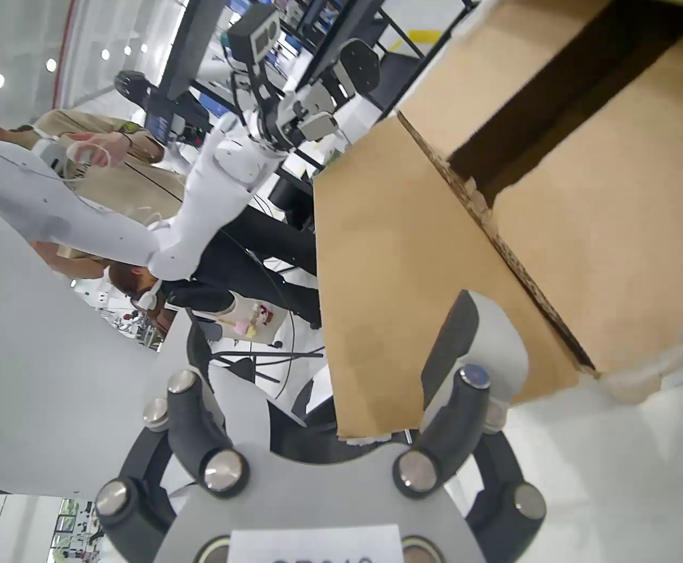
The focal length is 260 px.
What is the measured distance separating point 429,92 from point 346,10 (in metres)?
0.78

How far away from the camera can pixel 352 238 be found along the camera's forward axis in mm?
232

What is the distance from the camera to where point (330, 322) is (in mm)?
207

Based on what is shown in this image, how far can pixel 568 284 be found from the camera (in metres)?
0.12

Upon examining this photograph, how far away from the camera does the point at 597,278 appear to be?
11.2 centimetres

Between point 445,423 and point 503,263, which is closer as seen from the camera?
point 445,423

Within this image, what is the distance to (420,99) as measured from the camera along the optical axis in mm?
268

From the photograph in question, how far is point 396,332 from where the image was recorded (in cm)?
17.3

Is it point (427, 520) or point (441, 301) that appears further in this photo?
point (441, 301)

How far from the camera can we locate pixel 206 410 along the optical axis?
0.07 m

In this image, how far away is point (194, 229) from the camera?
0.53 metres

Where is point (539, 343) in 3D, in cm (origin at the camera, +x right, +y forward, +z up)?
(9.8, 12.8, -3.2)

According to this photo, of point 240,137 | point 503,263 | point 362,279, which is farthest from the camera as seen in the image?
point 240,137

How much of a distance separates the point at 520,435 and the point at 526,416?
0.060 feet

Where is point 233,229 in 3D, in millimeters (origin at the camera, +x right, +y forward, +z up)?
(-387, 906, 174)

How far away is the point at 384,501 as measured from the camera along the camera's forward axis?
0.176 ft

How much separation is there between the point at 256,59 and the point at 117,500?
0.40 m

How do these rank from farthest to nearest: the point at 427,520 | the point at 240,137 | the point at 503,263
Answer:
the point at 240,137 → the point at 503,263 → the point at 427,520

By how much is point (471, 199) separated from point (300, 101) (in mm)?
257

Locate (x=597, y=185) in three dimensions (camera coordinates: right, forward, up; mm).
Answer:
(128, 124, 48)

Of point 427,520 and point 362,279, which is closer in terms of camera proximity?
point 427,520

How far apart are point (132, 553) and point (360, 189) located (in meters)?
0.26

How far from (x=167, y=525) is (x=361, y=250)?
190 millimetres
